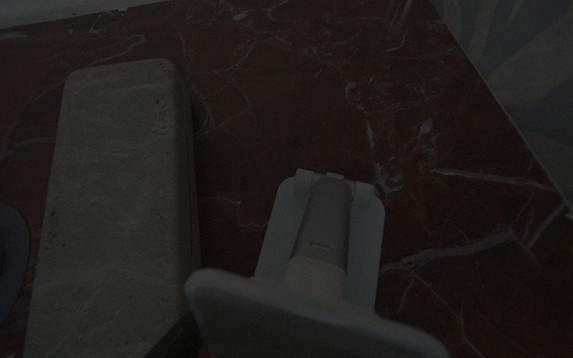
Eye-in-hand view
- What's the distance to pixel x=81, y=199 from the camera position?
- That's 13.3cm.
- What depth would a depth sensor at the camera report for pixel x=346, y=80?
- It's roughly 20.5cm from the lens.
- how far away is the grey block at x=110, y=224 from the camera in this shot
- I'd say 12.8cm.
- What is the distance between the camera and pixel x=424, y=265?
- 15.5cm from the camera.
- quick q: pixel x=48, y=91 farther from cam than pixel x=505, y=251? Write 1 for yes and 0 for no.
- 1
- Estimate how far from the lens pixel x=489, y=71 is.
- The depth is 26.2cm.
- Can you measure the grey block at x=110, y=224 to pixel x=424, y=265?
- 17.4cm
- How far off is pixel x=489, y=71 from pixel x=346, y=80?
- approx 17.4cm
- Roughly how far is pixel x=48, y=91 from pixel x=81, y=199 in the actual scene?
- It comes to 12.5cm.
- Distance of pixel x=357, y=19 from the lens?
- Its depth is about 22.9cm.
